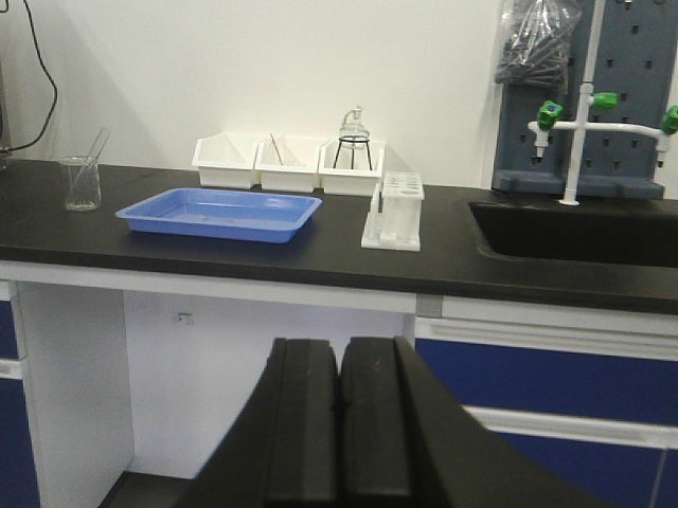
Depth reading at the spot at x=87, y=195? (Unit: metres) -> Somewhere near 1.03 metres.
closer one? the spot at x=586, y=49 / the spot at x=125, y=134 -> Pretty sure it's the spot at x=586, y=49.
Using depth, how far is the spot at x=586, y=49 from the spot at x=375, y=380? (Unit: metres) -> It's about 1.41 metres.
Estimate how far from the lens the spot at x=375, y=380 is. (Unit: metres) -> Roughly 0.10 metres from the viewpoint.
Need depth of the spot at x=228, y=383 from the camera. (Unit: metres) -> Estimated at 1.28 metres.
